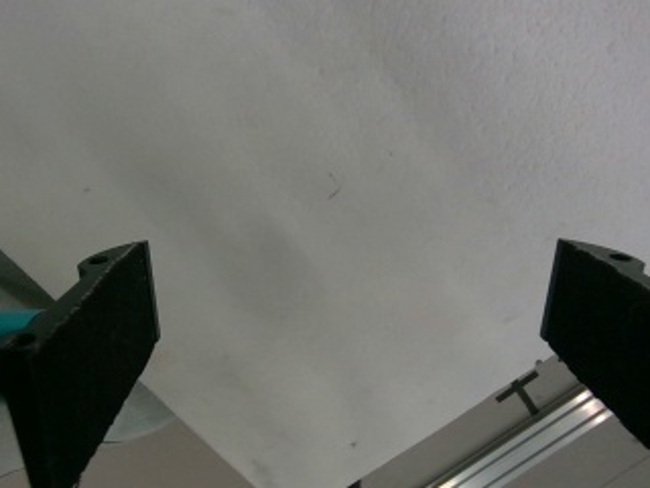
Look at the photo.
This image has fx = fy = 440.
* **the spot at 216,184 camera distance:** 14 centimeters.
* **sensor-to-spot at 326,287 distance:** 15 centimeters.
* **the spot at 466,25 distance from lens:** 14 centimeters.
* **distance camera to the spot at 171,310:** 15 centimeters.
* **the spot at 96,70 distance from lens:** 13 centimeters.
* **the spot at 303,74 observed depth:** 13 centimeters.
